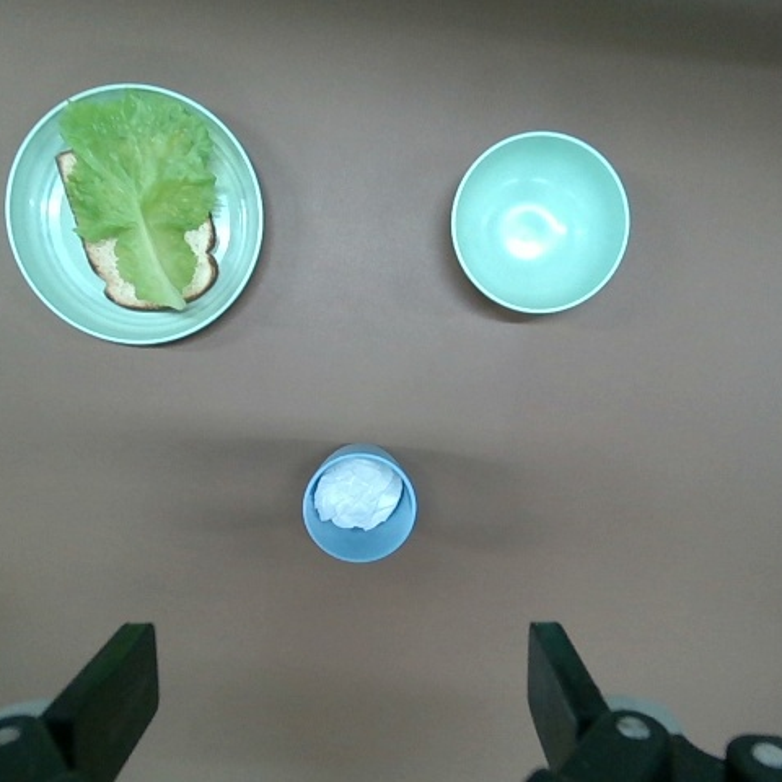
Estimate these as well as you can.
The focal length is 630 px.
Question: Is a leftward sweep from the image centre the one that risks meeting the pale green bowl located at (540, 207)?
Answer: no

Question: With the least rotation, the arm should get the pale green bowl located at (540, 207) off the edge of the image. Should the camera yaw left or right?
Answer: left

